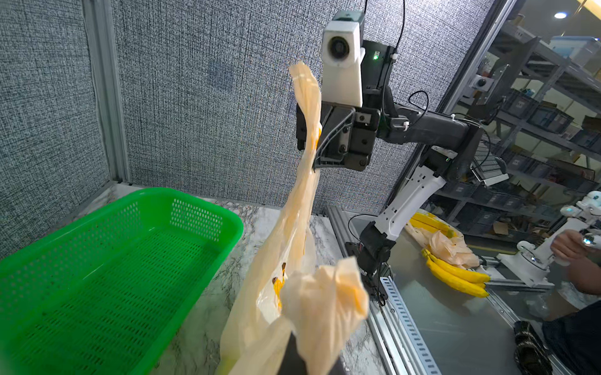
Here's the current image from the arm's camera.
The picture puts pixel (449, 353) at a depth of 504mm.
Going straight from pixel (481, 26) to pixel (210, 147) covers 938mm.
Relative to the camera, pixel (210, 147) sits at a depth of 698mm.
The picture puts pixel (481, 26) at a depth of 657mm.
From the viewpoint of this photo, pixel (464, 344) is 540mm away.
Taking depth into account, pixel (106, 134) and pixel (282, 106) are 507mm apart.
